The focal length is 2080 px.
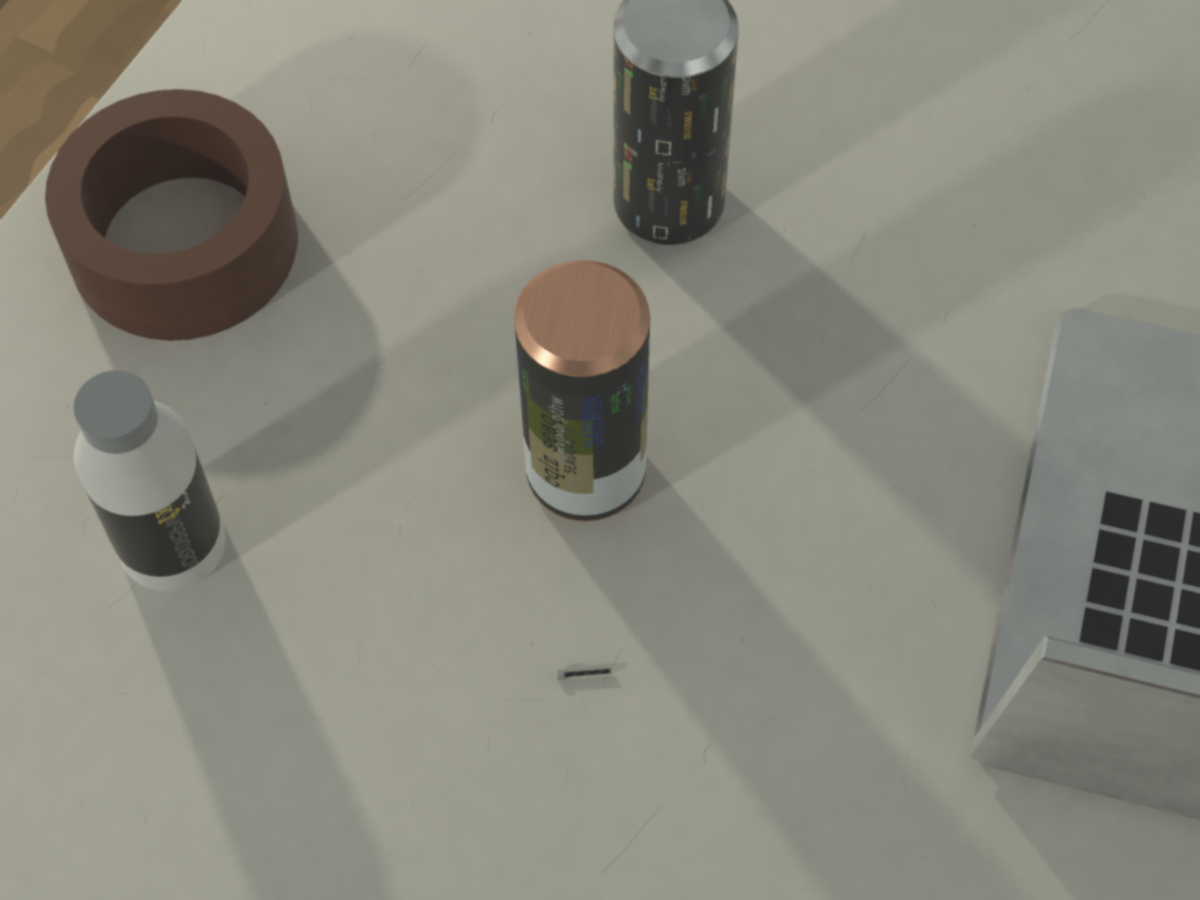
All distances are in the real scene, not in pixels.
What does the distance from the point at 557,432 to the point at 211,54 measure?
326mm

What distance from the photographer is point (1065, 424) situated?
3.021 ft

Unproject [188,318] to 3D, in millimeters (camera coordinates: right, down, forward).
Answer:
(-187, -60, 943)

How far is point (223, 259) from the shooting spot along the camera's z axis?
0.922 metres

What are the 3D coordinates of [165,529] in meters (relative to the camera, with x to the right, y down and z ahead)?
(-0.178, 0.032, 0.850)

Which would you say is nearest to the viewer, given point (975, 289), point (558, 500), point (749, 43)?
point (558, 500)

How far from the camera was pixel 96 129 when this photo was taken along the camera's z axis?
957mm

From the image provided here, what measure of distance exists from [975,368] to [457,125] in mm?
278

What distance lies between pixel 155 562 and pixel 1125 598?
40.9cm

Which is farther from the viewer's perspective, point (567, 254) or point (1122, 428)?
point (567, 254)

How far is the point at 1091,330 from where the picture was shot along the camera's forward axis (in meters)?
0.944

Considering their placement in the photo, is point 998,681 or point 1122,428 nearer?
point 998,681

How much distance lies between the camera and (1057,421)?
36.29 inches

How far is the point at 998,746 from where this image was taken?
2.661ft

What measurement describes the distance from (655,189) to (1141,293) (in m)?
0.233

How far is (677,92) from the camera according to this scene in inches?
34.47

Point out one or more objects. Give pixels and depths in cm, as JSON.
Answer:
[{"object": "bolt", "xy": [581, 673], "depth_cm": 87.5}]

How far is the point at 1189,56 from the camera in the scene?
1.034 m
